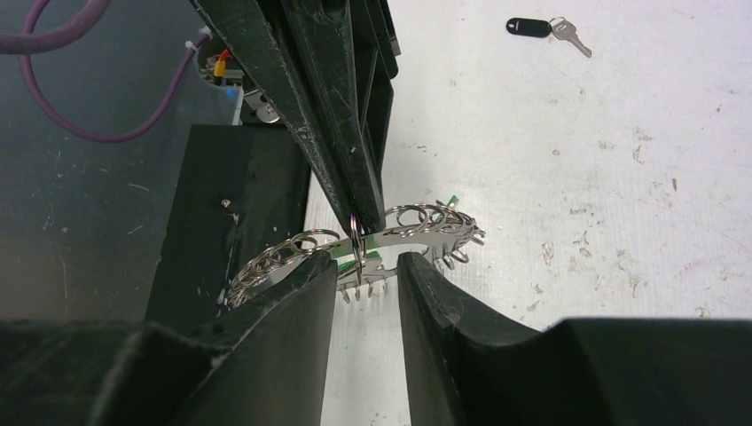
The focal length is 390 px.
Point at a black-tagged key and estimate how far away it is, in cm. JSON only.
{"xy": [520, 27], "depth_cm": 41.8}
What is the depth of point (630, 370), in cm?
3.1
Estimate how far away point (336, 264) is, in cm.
14.8
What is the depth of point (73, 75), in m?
0.45
